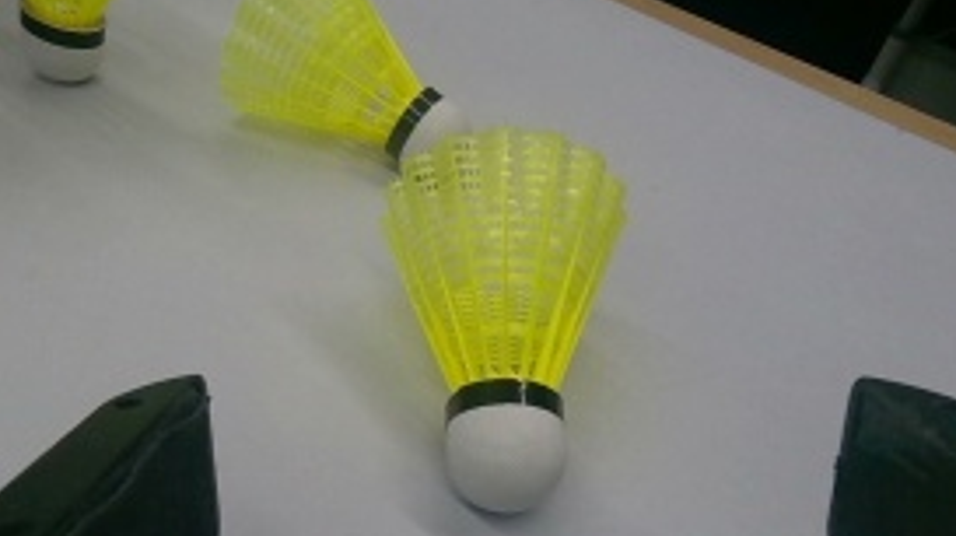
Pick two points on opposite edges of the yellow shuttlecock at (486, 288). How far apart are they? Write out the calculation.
Actual span ≈ 7.3 cm
Edge pixels: (445, 451), (525, 135)
Span in the image = √((525 − 445)² + (451 − 135)²) = 326 px
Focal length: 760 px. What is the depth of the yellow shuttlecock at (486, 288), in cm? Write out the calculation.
Distance from the camera = focal length × actual span ÷ span in the image = 760 × 7.3 ÷ 326 = 17.0 cm
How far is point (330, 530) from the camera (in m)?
0.160
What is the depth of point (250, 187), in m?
0.243
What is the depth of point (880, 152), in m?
0.350
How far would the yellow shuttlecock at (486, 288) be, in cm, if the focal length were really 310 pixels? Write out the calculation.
Distance from the camera = focal length × actual span ÷ span in the image = 310 × 7.3 ÷ 326 = 6.9 cm
